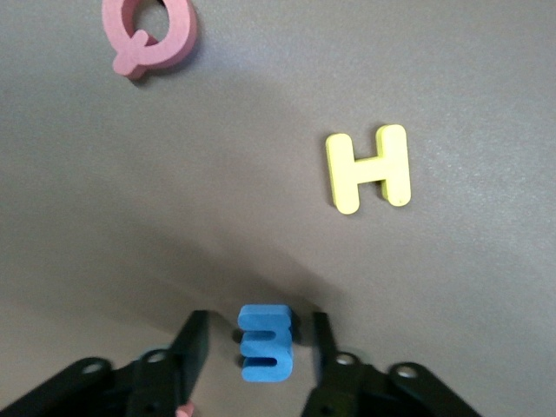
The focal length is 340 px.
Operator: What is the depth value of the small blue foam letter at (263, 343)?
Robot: 15.0 cm
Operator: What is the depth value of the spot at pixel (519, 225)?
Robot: 13.9 cm
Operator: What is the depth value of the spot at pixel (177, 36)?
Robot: 12.1 cm
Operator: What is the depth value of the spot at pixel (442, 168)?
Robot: 13.5 cm
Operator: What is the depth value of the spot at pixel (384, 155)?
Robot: 12.7 cm
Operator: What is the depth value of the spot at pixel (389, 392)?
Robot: 10.6 cm
